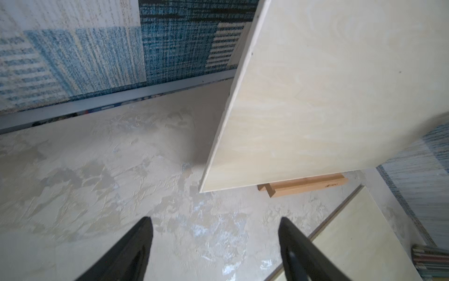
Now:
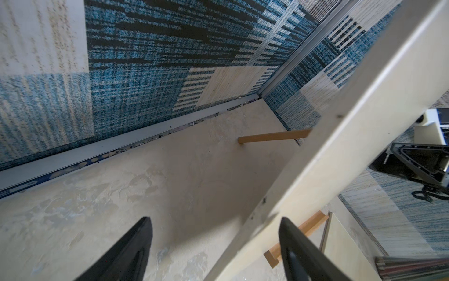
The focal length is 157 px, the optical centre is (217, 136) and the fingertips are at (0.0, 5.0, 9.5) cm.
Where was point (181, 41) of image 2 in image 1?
out of view
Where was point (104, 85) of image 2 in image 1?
[150, 37]
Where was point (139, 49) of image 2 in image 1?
[173, 5]
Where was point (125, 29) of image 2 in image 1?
out of view
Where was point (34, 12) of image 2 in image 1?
out of view
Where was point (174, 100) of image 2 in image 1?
[206, 56]
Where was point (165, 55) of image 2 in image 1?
[195, 10]
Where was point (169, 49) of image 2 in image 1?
[197, 4]
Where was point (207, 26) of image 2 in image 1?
out of view
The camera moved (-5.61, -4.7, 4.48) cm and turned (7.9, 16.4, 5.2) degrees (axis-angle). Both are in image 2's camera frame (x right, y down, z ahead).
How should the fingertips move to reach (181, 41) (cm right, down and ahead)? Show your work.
Match in image 1: out of view, so can't triangulate
Depth by eye ≈ 20.9 cm
Right of the camera ≈ -4.7 cm
Down from the camera ≈ -11.8 cm
Offset = (right, down, depth) − fingertips = (-4.7, -11.8, 20.9) − (0.0, 5.0, 9.5) = (-4.7, -16.8, 11.4) cm
Between the fingers? no
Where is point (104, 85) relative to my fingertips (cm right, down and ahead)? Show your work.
Match in image 1: (150, 37)
Lens distortion: small, but non-square pixels can throw off triangulation
Depth by eye ≈ 18.7 cm
Right of the camera ≈ -13.5 cm
Down from the camera ≈ -5.7 cm
Offset = (right, down, depth) − fingertips = (-13.5, -5.7, 18.7) − (0.0, 5.0, 9.5) = (-13.5, -10.7, 9.2) cm
Between the fingers? no
